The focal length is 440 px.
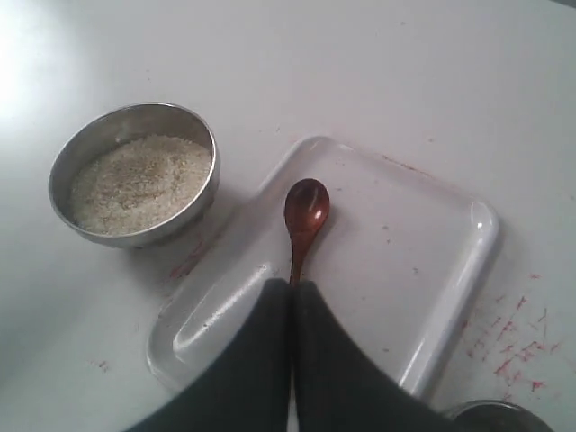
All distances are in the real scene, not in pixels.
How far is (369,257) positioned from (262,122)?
0.190 meters

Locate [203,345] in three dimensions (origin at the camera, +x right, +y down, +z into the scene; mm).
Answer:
(-65, 115, 346)

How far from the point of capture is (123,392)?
333 millimetres

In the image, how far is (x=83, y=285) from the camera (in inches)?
15.25

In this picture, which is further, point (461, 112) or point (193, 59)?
point (193, 59)

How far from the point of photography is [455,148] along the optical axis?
1.395 ft

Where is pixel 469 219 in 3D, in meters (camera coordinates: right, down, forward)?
(0.156, 0.019, 0.381)

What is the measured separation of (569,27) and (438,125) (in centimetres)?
21.2

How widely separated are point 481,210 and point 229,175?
0.232 meters

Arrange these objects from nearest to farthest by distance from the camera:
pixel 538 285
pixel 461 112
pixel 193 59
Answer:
pixel 538 285
pixel 461 112
pixel 193 59

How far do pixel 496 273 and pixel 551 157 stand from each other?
0.133 metres

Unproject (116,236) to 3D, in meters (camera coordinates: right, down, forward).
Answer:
(-0.128, 0.030, 0.335)

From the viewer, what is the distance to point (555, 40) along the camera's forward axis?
1.614 feet

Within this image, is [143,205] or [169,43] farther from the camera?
[169,43]

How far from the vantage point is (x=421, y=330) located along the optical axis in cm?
33.4

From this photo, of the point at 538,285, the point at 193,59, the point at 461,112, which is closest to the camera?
the point at 538,285

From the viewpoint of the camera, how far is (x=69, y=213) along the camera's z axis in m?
0.368

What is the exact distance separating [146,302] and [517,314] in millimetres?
292

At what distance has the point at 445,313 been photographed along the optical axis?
1.113 ft

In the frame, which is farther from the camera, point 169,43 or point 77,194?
point 169,43

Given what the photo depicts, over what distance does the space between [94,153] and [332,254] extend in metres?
0.236

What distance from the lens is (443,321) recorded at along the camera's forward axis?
0.336 meters

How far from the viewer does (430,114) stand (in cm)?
45.2
